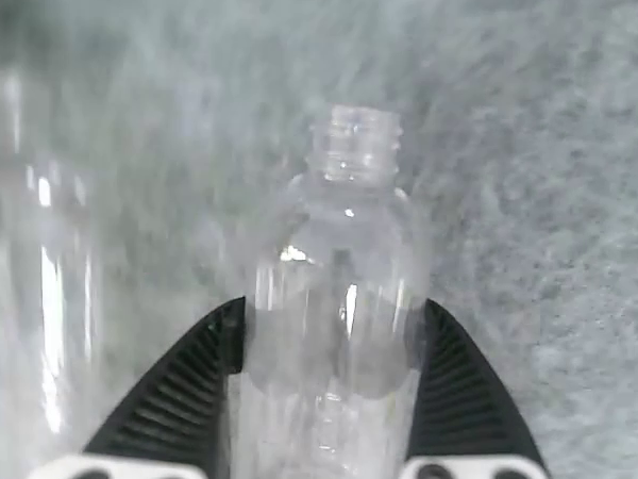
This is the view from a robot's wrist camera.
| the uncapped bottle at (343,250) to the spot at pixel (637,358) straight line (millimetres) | 97 |
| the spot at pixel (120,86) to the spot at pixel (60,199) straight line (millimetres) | 35 |
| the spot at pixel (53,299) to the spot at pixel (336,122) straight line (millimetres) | 95 |
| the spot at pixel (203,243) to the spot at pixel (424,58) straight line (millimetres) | 75 |
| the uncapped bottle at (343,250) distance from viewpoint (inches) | 4.8 |
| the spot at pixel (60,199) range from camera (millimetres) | 130 |
